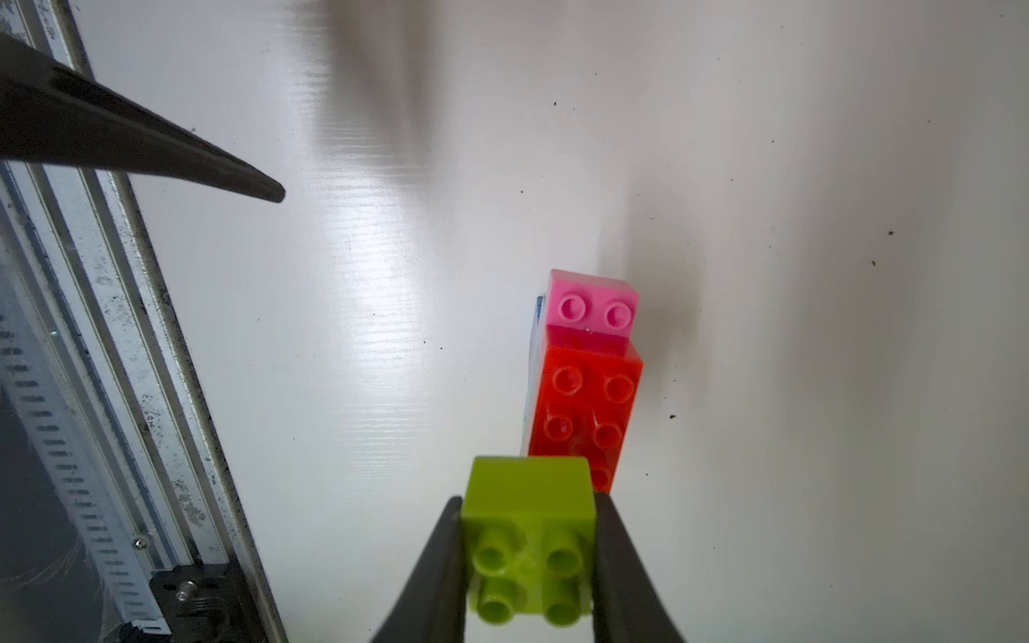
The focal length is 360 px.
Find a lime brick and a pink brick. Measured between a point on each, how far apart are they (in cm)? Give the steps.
Lime brick: at (527, 510), depth ≈ 7.9 cm
Pink brick: at (591, 302), depth ≈ 12.4 cm
Offset in the image plane ≈ 5.0 cm
Depth offset = 12.4 − 7.9 = 4.5 cm
Distance = √(offset in the image plane² + depth offset²) = √(5.0² + 4.5²) = 6.7 cm
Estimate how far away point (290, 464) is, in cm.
26.6
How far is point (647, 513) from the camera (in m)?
0.28
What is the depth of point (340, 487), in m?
0.27
